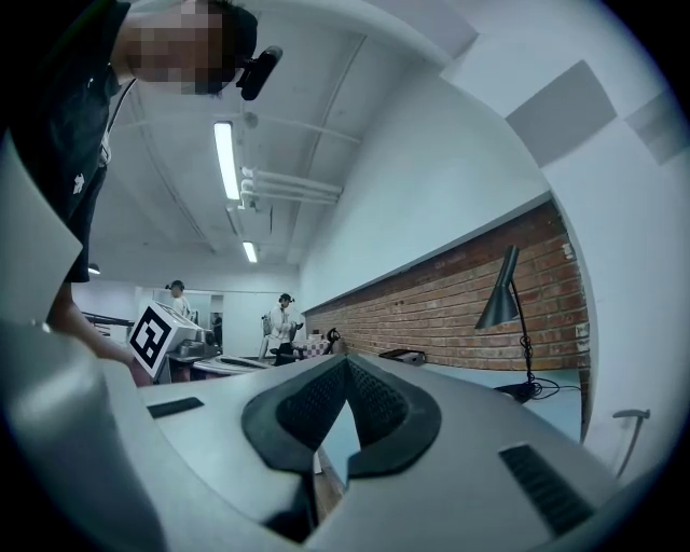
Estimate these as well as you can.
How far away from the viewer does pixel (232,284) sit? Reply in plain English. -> The camera sees pixel (232,284) at a depth of 459.1 centimetres.
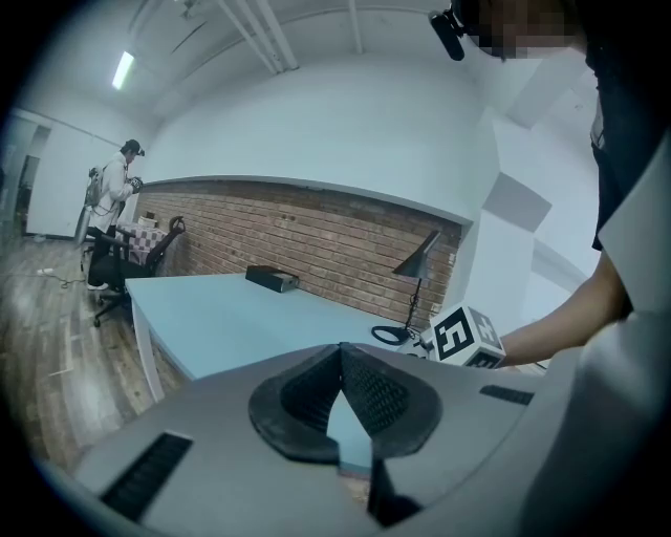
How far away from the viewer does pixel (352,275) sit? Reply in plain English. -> The camera sees pixel (352,275) at a depth of 95.2 centimetres.
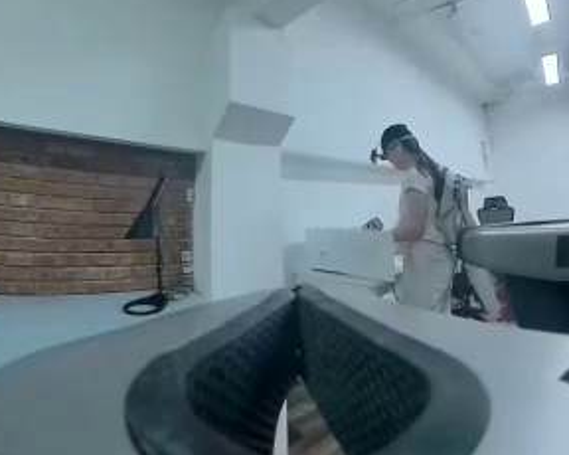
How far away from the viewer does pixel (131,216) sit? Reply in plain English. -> The camera sees pixel (131,216) at a depth of 131.6 centimetres.
